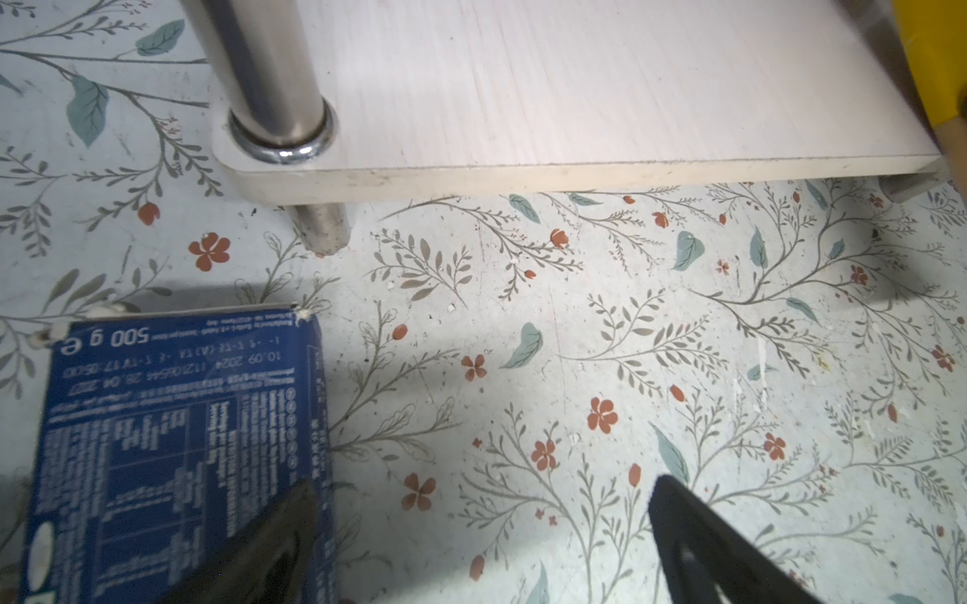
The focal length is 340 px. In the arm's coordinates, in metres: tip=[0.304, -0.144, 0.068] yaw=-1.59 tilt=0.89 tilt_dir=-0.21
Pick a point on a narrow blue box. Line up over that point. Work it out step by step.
Narrow blue box: at (183, 429)
Spot straight below the gripper: (454, 480)
Error right in the image ≈ -0.088 m
Error up in the image ≈ 0.016 m
Image right, in the arm's axes = (cos(yaw), sin(yaw)) = (cos(-1.59), sin(-1.59)) = (-0.019, -1.000)
Image up, in the arm's axes = (-sin(yaw), cos(yaw)) = (1.000, -0.019)
Move = error right · image right + error up · image up = -0.088 · (-0.019, -1.000) + 0.016 · (1.000, -0.019) = (0.018, 0.088) m
New position = tip + move = (0.304, -0.144) + (0.018, 0.088) = (0.322, -0.056) m
Length of the move = √(0.018² + 0.088²) = 0.090 m
Lined up before moving (within 0.02 m)? 0.090 ≥ 0.02, so no
